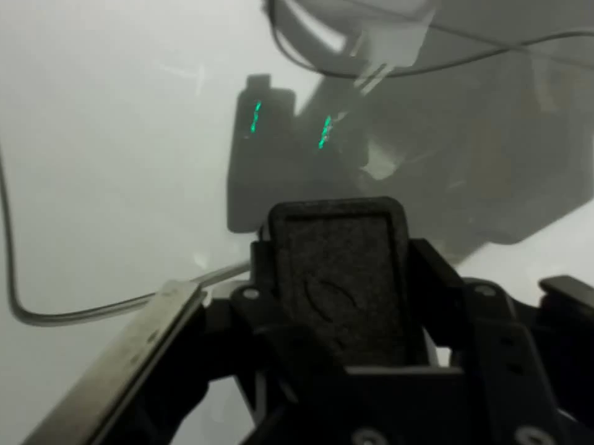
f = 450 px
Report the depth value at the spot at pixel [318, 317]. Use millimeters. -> 154 millimeters
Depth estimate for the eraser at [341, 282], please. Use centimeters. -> 15.7 centimeters
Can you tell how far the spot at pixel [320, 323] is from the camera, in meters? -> 0.153 meters
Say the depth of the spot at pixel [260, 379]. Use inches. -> 4.1 inches
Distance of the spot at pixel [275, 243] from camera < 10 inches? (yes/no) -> yes
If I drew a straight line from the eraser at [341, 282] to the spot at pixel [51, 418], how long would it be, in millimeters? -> 100 millimeters
